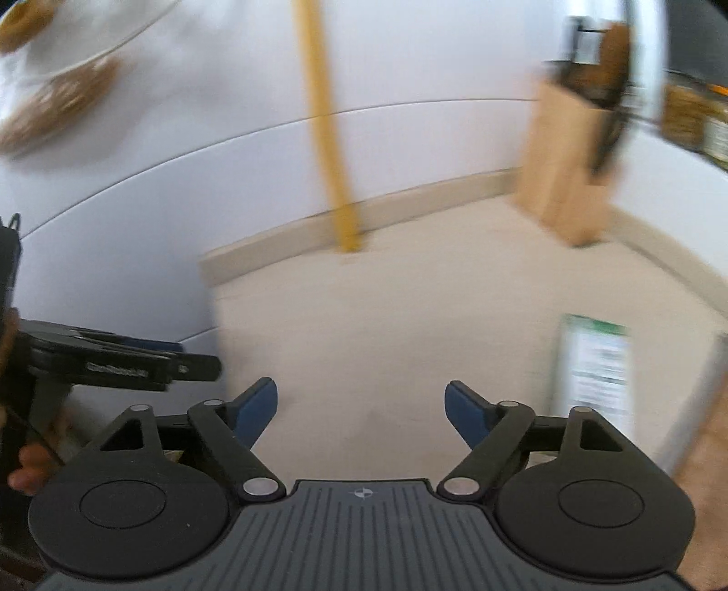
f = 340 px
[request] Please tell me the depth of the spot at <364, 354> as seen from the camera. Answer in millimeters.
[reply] 298mm.
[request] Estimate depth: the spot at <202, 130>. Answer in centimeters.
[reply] 31.8cm.
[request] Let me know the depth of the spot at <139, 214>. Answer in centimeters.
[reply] 33.3cm.
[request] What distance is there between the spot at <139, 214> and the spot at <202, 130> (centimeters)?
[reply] 12.4cm.
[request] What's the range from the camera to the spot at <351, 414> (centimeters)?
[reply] 25.3cm.
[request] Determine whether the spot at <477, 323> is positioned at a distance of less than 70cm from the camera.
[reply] Yes.
